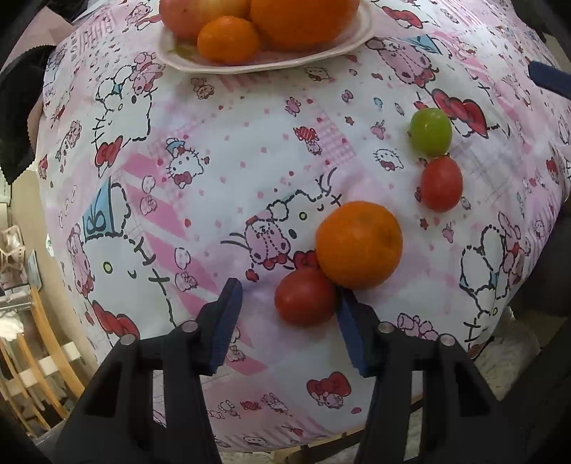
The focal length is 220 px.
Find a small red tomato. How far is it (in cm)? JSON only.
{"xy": [306, 296], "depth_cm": 10.0}
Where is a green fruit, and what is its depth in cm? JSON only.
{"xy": [430, 131], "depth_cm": 10.5}
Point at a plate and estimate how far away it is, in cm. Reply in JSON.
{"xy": [271, 66], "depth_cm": 10.5}
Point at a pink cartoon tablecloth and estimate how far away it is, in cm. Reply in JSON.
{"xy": [221, 186], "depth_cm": 12.6}
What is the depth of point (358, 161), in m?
0.126
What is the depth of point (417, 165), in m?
0.122
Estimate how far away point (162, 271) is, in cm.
12.3
